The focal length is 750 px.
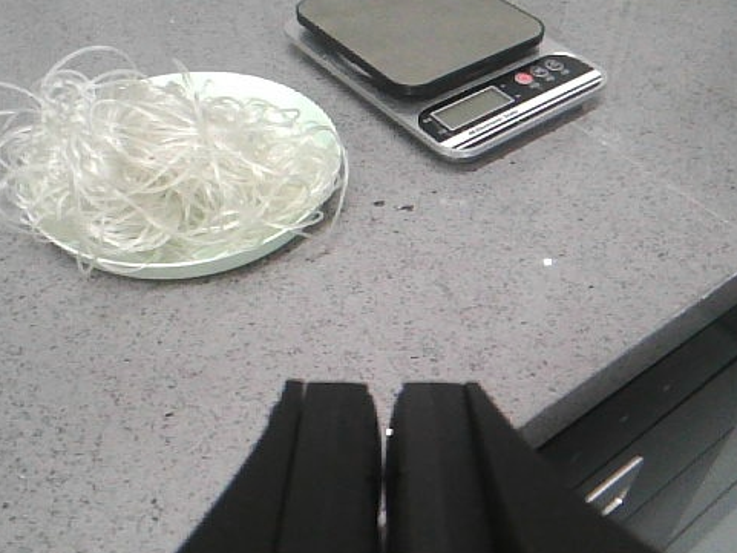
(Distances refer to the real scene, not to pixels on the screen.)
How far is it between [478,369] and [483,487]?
0.905ft

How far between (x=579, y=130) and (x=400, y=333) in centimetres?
21.3

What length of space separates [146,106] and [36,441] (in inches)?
6.52

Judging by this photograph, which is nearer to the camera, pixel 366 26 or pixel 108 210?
pixel 108 210

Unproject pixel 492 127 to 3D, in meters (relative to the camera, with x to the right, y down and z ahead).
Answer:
(0.077, -0.093, 0.465)

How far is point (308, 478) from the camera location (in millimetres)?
90

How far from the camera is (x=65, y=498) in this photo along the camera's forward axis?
0.320m

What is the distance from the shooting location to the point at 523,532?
7.6cm

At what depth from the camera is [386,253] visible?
41.8 centimetres

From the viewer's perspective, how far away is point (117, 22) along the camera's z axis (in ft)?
1.974

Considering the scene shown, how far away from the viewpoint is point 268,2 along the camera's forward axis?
0.626m

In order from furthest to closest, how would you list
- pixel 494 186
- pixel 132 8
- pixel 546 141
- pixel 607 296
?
1. pixel 132 8
2. pixel 546 141
3. pixel 494 186
4. pixel 607 296

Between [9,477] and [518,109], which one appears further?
[518,109]

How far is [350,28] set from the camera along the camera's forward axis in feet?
1.706

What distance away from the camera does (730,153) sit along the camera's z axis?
47.8 cm

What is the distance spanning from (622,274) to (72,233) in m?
0.290

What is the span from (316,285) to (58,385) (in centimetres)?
13.3

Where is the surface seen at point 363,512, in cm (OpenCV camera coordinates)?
(0.0, 2.6, 8.5)

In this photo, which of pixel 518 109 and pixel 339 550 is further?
pixel 518 109

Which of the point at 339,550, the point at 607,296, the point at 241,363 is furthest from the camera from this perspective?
the point at 607,296

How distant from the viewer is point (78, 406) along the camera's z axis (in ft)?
1.153

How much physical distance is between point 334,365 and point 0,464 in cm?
15.0

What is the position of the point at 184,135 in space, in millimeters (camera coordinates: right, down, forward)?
(-91, -70, 374)
